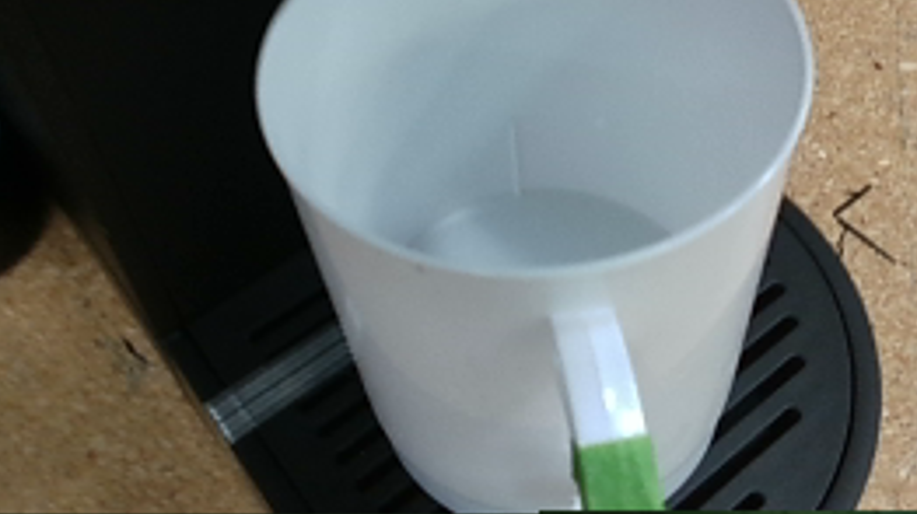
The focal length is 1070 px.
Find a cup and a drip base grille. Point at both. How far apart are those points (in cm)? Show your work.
Cup: at (544, 110), depth: about 19.8 cm
Drip base grille: at (813, 372), depth: about 19.6 cm
Offset across the image: about 6.8 cm
Depth offset = 19.8 - 19.6 = 0.2 cm
Distance = sqrt(offset across the image^2 + depth offset^2) = sqrt(6.8^2 + 0.2^2) = 6.8 cm
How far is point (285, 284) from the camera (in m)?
0.216
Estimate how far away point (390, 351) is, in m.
0.142
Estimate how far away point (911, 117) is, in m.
0.275
